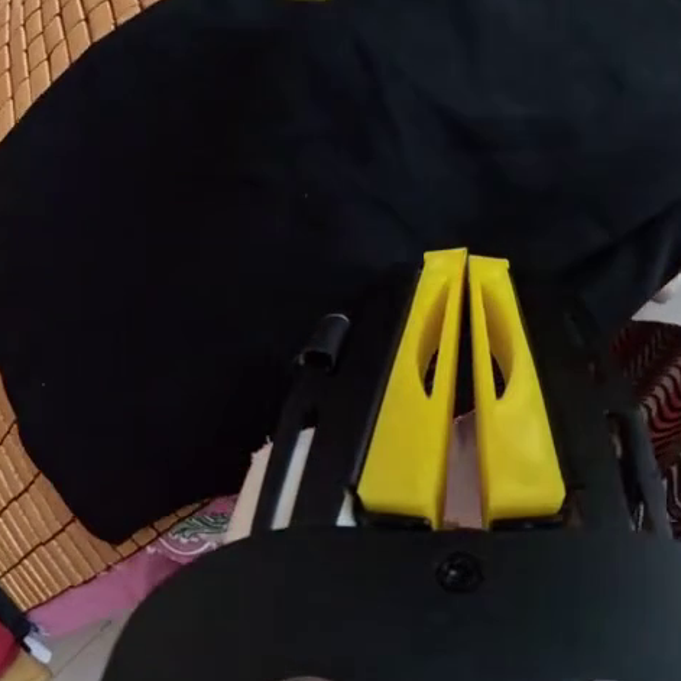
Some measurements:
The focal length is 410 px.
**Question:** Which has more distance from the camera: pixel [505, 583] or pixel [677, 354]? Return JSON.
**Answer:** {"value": "pixel [677, 354]"}

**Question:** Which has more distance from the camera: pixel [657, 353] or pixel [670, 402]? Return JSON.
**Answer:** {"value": "pixel [657, 353]"}

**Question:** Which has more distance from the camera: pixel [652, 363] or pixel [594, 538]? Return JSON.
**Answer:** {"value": "pixel [652, 363]"}

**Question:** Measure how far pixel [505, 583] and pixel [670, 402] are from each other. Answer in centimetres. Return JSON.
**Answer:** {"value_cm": 50.2}

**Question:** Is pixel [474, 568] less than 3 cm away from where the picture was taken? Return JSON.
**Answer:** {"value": false}

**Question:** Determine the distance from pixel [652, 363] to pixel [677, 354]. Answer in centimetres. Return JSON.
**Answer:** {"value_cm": 4.2}

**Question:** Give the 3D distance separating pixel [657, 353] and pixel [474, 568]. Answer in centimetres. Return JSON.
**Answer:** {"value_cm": 58.8}

